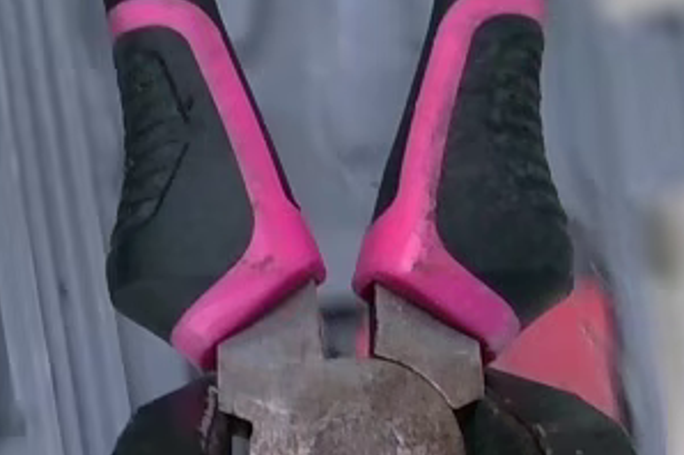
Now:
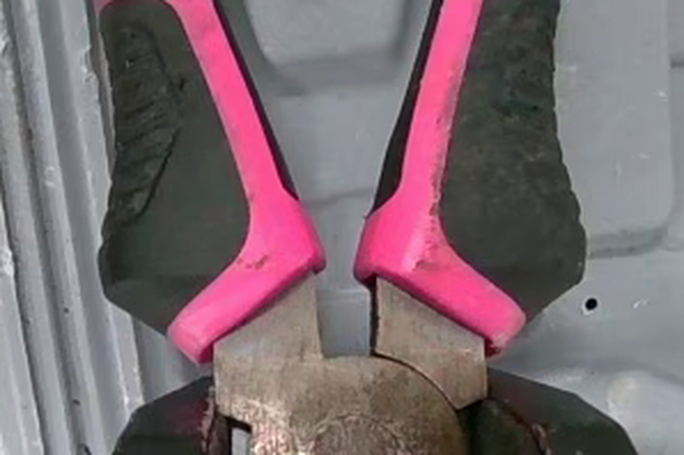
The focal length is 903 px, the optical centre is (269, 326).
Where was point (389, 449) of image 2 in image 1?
moved
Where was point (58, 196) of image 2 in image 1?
[45, 128]
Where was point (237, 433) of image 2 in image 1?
moved
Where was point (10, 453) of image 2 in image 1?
[8, 302]
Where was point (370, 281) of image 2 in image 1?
on the gripper
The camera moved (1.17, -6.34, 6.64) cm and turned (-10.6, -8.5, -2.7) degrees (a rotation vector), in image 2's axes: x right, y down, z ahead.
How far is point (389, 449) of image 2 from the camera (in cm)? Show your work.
Match in image 1: it moved, so can't triangulate
Depth by eye ≈ 8.5 cm
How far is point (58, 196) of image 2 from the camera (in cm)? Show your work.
Match in image 1: (45, 128)
Lens distortion: small
With the camera's turn undone = (45, 128) rotated by (10.6, 8.5, 2.7) degrees = (188, -57)
Shift in y = -57 - 196 = -253 px
Pixels from centre = -57 - 326 = -383 px
Depth = (focal length * move down - pixels from centre * move ahead) / shift = (903 * (-6.34) - (-383) * 6.64) / (-253) = (-5725.02 - (-2543.12)) / (-253) = -3181.9 / (-253) = 12.6 cm
